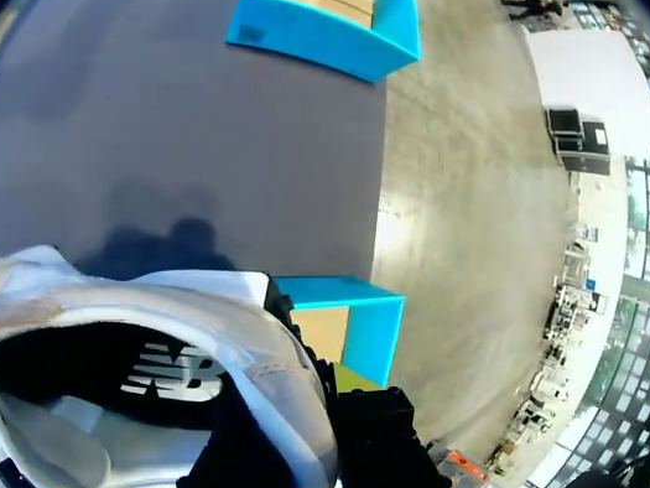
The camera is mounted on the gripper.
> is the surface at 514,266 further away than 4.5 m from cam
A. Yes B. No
B
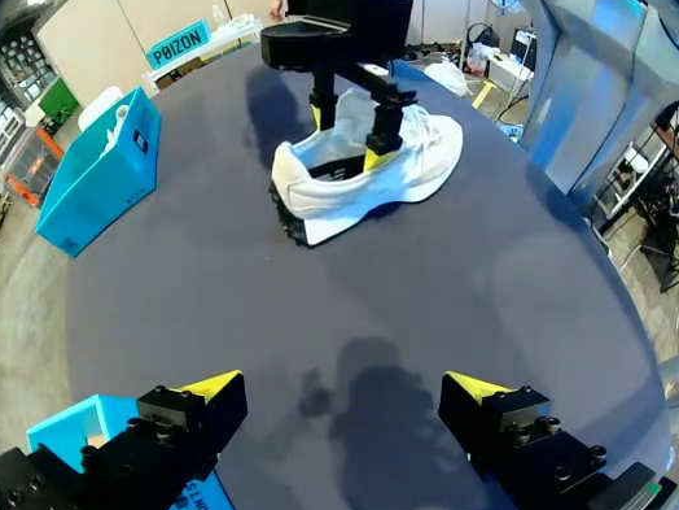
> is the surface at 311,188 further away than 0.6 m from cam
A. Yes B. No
B
